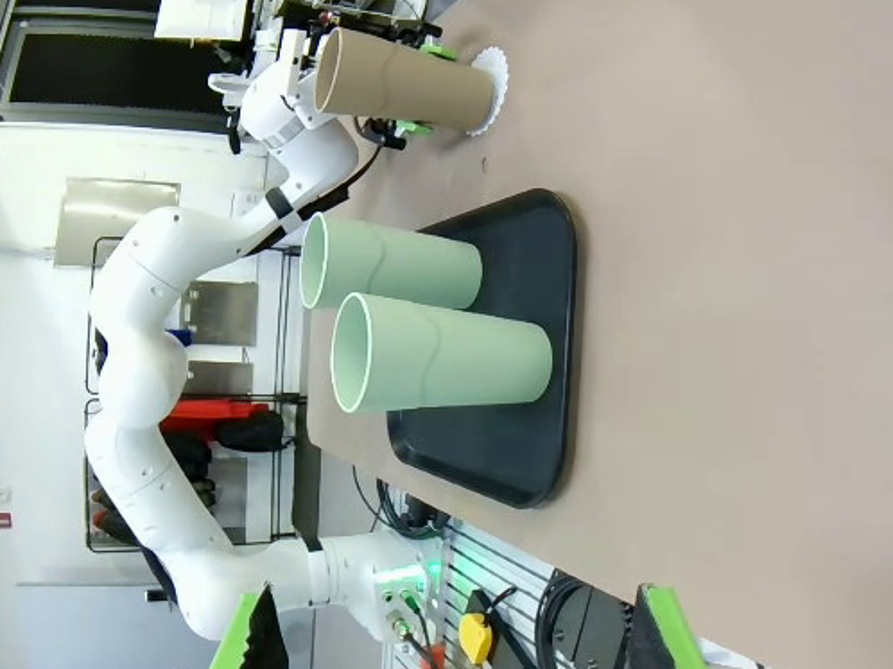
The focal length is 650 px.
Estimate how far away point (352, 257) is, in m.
0.54
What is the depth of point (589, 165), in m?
0.47
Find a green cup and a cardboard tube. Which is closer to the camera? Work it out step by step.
Green cup: at (404, 354), depth ≈ 44.1 cm
Cardboard tube: at (372, 76), depth ≈ 52.5 cm
Compare the depths: 44.1 < 52.5
Answer: green cup
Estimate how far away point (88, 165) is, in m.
3.63
